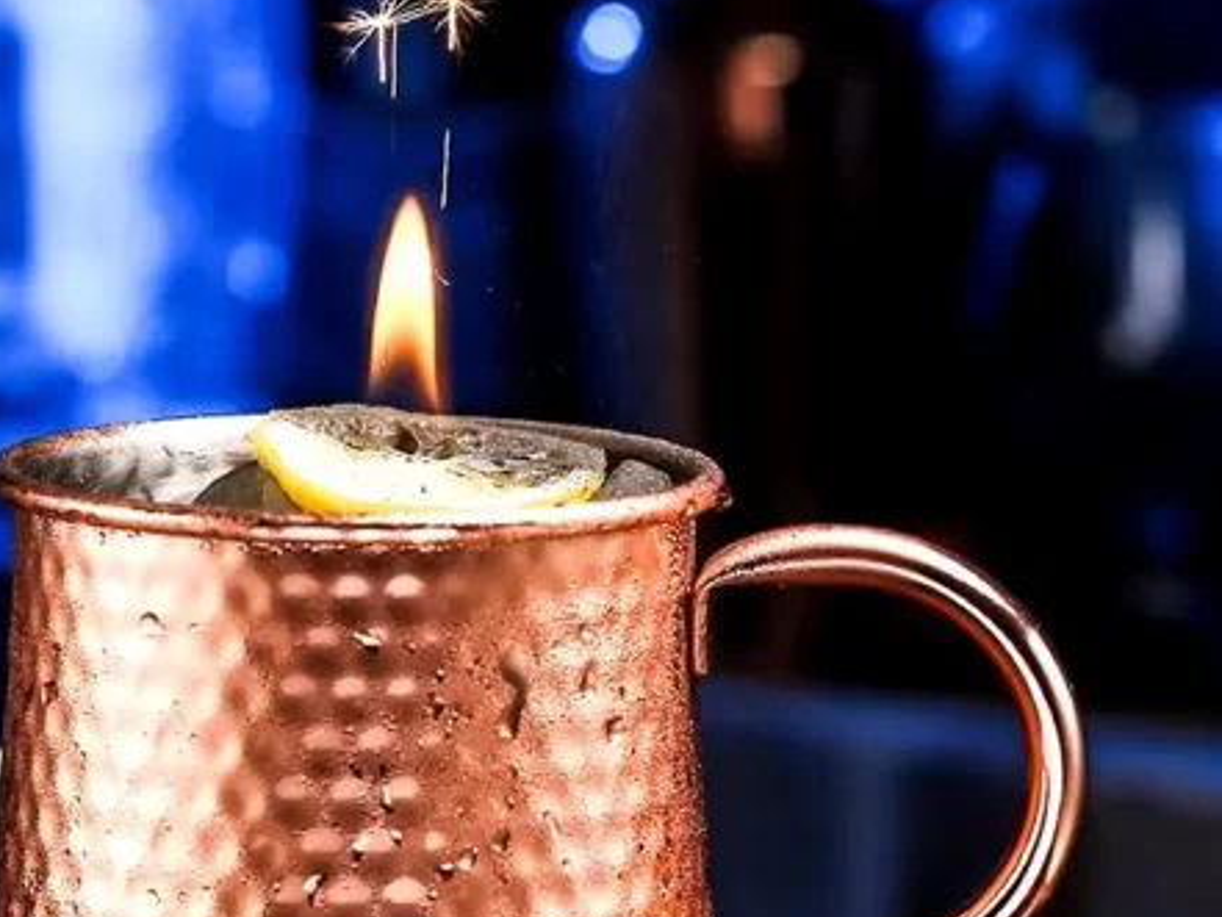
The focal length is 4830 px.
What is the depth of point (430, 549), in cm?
55.7
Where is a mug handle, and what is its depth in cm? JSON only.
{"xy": [1021, 862], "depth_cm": 59.3}
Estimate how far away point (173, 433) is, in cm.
61.6
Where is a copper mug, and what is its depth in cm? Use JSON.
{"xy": [403, 860], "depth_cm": 56.1}
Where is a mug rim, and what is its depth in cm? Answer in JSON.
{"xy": [358, 530], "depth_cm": 55.5}
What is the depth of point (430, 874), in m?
0.56
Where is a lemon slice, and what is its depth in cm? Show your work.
Position in the image: (419, 464)
Endpoints: (256, 452), (602, 477)
Span in pixels = sqrt((602 - 256)**2 + (477 - 452)**2) = 347 px
True span ~ 4.3 cm
Distance from the camera = focal length * true span / span in pixels = 4830 * 4.3 / 347 = 59.9 cm
